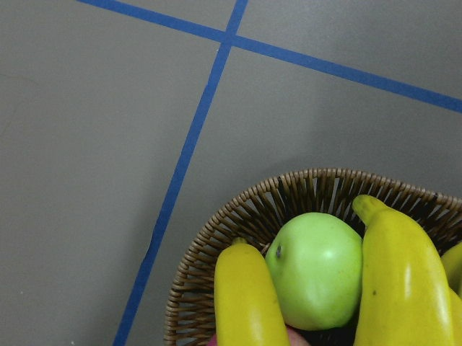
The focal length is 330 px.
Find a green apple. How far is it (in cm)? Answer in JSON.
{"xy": [313, 257], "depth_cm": 17.1}
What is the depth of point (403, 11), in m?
0.27
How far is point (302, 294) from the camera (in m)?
0.17
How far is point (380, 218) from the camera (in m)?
0.17
